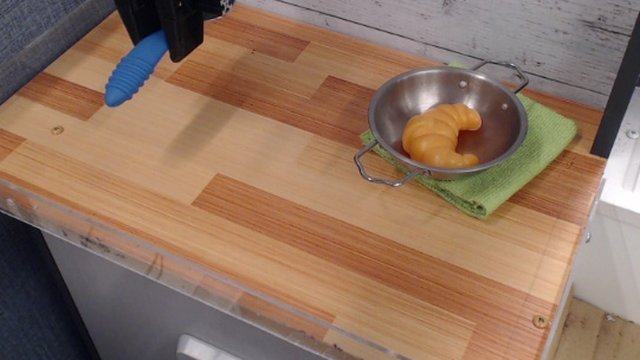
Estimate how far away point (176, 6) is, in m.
0.423
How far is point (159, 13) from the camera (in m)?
0.468
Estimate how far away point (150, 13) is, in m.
0.460
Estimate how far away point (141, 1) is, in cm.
44.9
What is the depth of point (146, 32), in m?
0.461
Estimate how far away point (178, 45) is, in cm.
44.4
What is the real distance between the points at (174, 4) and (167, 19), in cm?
1.5
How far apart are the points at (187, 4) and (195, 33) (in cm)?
3.3
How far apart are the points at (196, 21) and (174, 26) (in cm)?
2.6
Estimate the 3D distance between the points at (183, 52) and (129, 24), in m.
0.040
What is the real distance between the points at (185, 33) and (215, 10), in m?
0.029
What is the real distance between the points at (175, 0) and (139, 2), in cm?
4.0
